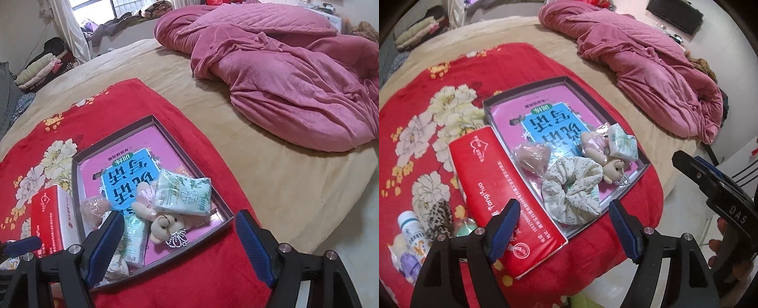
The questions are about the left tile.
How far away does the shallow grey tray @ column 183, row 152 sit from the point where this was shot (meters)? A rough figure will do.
~0.32 m
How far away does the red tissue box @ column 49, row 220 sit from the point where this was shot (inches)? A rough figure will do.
~8 in
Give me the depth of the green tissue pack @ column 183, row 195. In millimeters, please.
~226 mm
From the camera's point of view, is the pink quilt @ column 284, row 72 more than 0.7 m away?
no
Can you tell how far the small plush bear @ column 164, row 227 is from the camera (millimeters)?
~221 mm
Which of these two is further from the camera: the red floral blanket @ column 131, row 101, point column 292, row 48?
the red floral blanket @ column 131, row 101
